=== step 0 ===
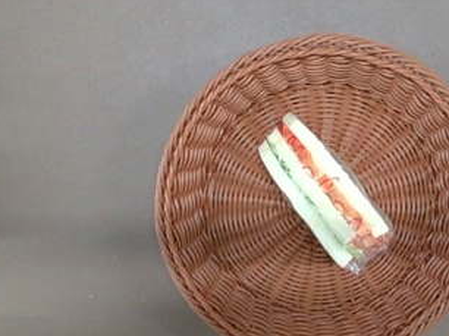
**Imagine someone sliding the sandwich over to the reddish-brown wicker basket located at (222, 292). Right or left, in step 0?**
left

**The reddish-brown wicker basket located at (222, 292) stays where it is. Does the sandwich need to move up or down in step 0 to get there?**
down

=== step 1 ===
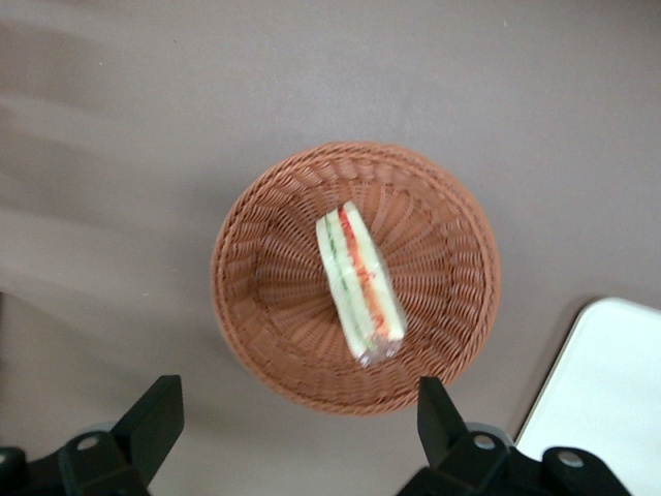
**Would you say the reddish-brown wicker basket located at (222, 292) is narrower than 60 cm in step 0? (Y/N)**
Y

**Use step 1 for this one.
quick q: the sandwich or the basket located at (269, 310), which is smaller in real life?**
the sandwich

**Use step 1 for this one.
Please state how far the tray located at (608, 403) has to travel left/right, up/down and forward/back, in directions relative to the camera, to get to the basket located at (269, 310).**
41.1 cm to the left, 11.8 cm up and 2.7 cm back

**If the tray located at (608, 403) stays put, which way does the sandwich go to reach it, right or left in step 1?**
right

